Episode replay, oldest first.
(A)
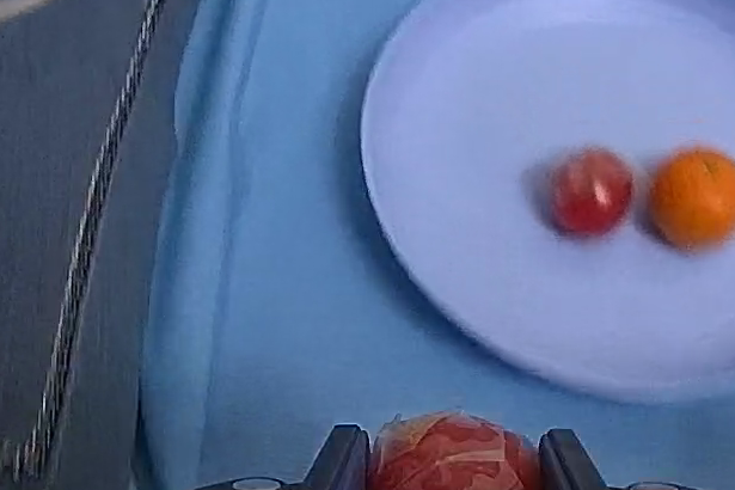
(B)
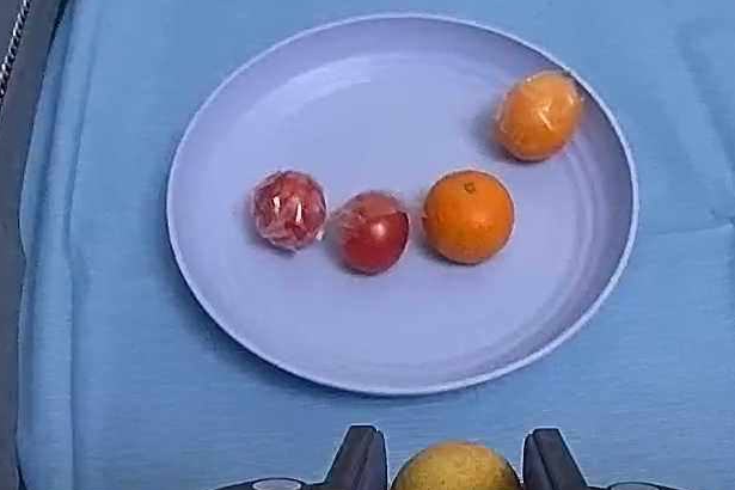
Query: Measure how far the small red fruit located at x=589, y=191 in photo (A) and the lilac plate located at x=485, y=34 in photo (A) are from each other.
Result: around 9.1 cm
